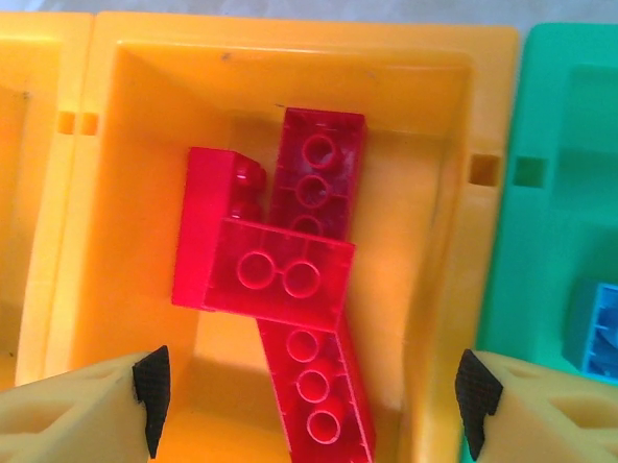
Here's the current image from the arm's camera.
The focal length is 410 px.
Which way is the blue lego located at <612, 332> from the fingertips, left or right, and how far? No need to be exact.

0.10 m right

Given the gripper's current pointing direction, how far ahead of the fingertips is the blue lego located at <612, 332>? No need to be exact.

0.04 m

